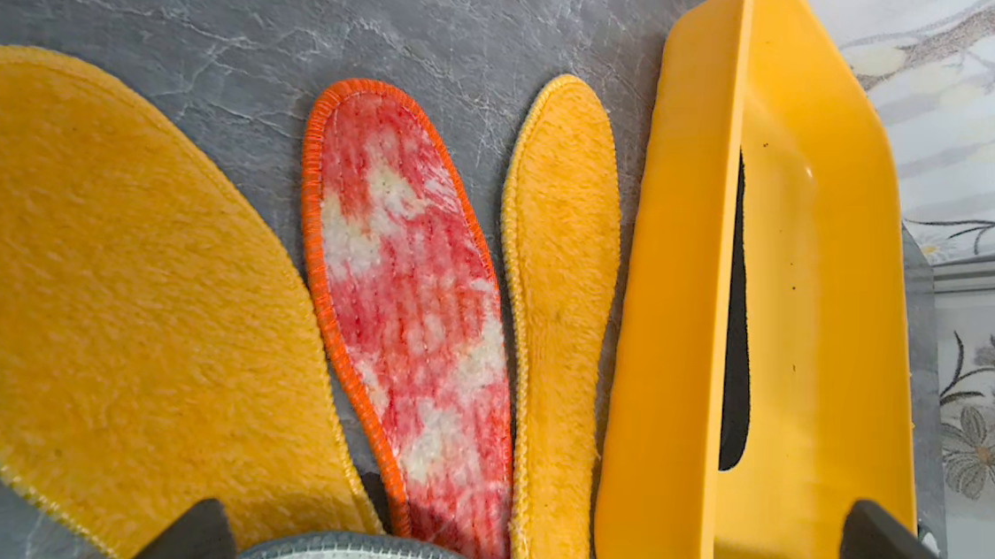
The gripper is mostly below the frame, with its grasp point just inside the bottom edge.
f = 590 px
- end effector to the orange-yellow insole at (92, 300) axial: 6.0 centimetres
